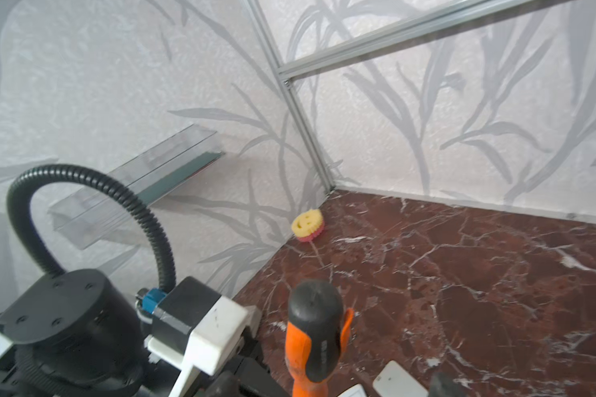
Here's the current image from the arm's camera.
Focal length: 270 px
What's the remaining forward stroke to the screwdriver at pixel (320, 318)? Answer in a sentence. The fingertips would draw level with the screwdriver at pixel (320, 318) after a forward move of 3.0 cm.
